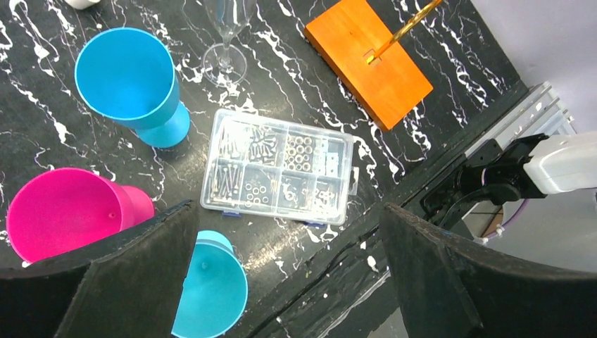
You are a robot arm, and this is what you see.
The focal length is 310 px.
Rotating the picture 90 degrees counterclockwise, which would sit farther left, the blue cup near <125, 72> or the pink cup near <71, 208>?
the blue cup
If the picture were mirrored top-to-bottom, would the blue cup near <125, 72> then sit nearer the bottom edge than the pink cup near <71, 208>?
yes
